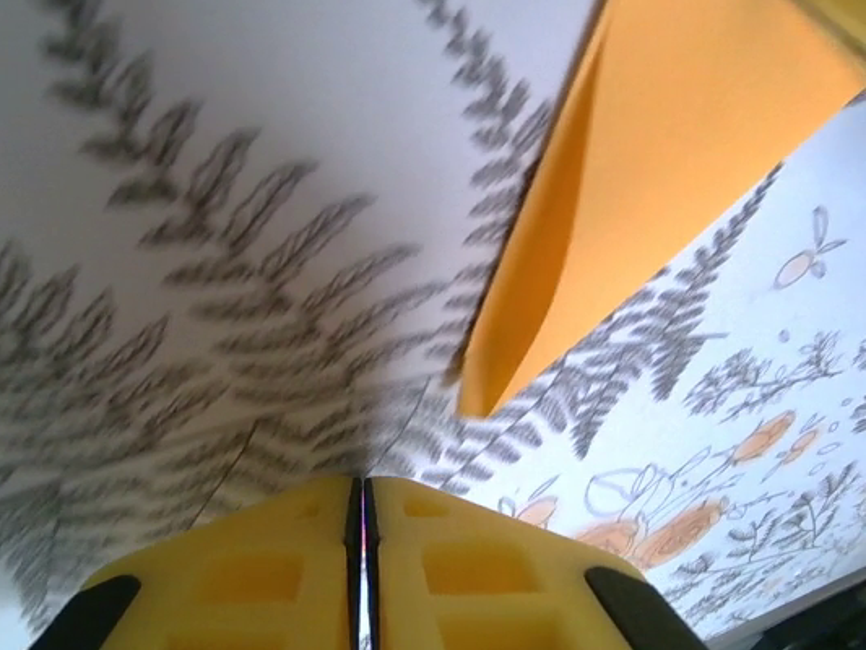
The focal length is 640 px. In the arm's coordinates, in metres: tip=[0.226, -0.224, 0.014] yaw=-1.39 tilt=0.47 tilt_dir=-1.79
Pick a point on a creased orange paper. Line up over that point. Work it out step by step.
Creased orange paper: at (705, 75)
Spot straight below the gripper: (355, 487)
Gap right in the image: about 0.043 m
Gap up in the image: about 0.058 m
Image right, in the arm's axes = (cos(yaw), sin(yaw)) = (cos(-1.39), sin(-1.39)) = (0.180, -0.984)
Image up, in the arm's axes = (-sin(yaw), cos(yaw)) = (0.984, 0.180)
Move = gap right * image right + gap up * image up = 0.043 * (0.180, -0.984) + 0.058 * (0.984, 0.180) = (0.065, -0.032) m
Goal = tip + move = (0.226, -0.224) + (0.065, -0.032) = (0.291, -0.256) m
Length of the move = sqrt(0.065^2 + (-0.032)^2) = 0.072 m
Lined up already (within 0.02 m)? 0.072 >= 0.02, so no
